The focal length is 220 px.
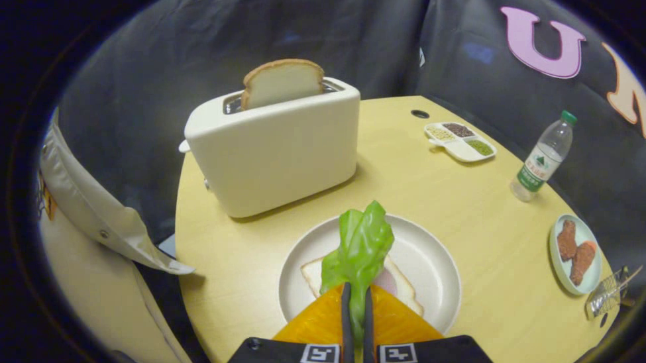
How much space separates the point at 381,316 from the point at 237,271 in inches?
8.69

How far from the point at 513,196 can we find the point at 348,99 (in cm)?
37.2

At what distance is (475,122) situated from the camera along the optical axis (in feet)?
1.952

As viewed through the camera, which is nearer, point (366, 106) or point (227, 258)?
point (227, 258)

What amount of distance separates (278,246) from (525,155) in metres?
0.744

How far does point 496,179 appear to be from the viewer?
0.340 meters

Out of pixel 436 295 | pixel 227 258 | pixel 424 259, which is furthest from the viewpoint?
pixel 227 258

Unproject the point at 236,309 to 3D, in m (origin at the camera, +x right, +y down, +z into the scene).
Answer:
(-0.116, 0.170, 0.206)

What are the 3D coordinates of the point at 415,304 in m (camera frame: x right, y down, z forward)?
(0.092, 0.147, 0.176)

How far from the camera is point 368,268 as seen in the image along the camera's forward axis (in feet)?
0.405

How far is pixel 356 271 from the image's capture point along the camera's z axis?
123 mm

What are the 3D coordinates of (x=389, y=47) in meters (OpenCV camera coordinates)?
(0.212, -0.582, 0.630)

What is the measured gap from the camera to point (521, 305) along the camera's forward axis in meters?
0.150

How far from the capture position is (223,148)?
0.206 meters

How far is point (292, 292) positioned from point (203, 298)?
0.134 m

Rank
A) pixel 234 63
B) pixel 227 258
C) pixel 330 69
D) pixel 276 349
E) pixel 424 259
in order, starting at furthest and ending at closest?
pixel 330 69 > pixel 234 63 > pixel 227 258 > pixel 424 259 > pixel 276 349

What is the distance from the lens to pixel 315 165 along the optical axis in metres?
0.283

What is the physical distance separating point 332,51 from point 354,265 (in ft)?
2.574

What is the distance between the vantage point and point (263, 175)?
0.850 feet

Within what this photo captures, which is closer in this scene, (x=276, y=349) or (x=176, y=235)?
(x=276, y=349)

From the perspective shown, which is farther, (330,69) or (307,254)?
(330,69)

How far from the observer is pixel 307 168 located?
11.09 inches

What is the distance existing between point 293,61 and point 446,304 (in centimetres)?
34.0
